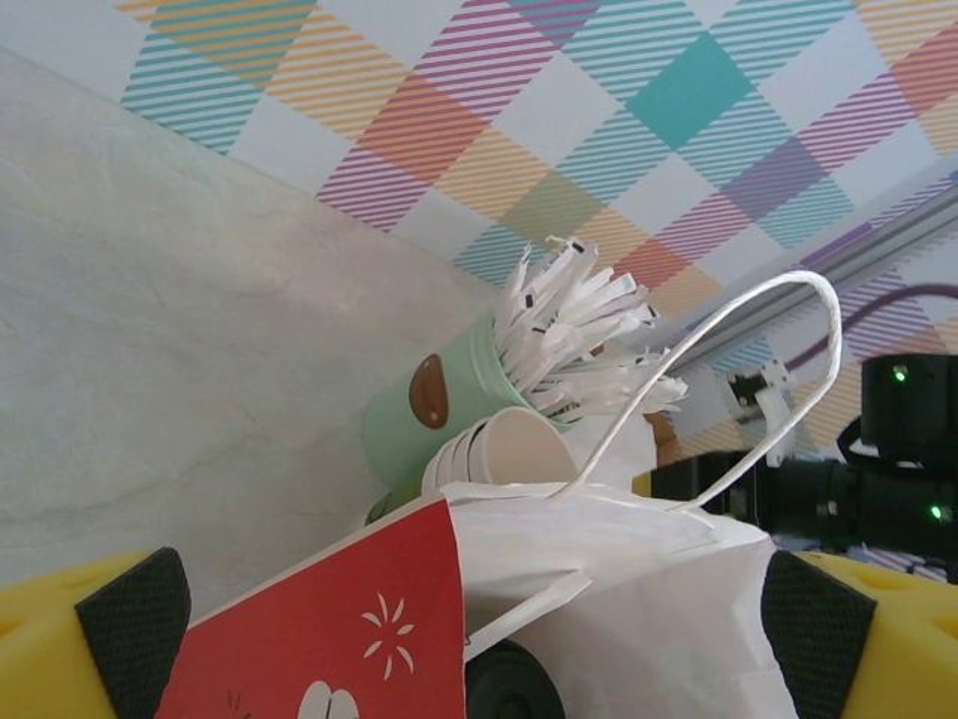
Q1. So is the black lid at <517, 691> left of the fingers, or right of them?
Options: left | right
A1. right

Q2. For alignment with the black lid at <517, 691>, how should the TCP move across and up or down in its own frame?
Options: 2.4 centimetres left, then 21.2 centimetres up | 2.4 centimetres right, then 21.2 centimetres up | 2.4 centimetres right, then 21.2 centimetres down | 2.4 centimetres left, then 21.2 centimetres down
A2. 2.4 centimetres right, then 21.2 centimetres down

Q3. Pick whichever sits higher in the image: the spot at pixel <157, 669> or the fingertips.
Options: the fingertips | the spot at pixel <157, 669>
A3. the fingertips

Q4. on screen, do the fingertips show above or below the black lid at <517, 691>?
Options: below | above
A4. above

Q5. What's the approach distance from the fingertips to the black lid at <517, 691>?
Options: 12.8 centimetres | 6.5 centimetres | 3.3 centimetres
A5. 12.8 centimetres

